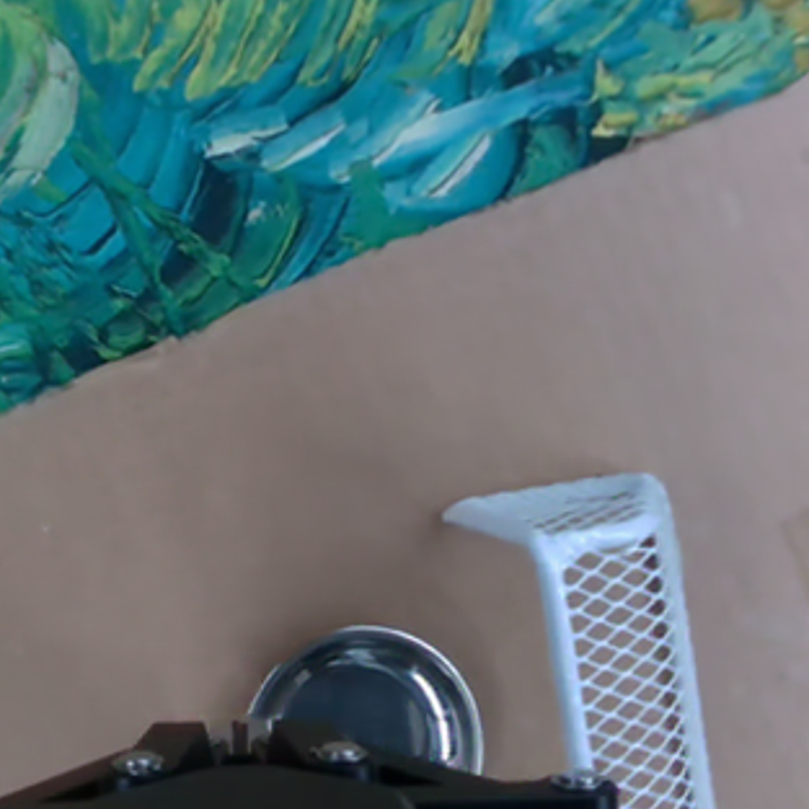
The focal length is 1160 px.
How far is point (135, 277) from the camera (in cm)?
29.5
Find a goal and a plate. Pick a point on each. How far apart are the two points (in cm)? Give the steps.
Goal: at (608, 626), depth ≈ 30.7 cm
Plate: at (370, 706), depth ≈ 29.5 cm
Gap in the image plane ≈ 6.6 cm
Depth gap = 30.7 - 29.5 = 1.2 cm
Total distance = √(gap in the image plane² + depth gap²) = √(6.6² + 1.2²) = 6.7 cm
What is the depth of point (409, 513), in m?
0.304
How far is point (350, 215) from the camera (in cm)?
30.4
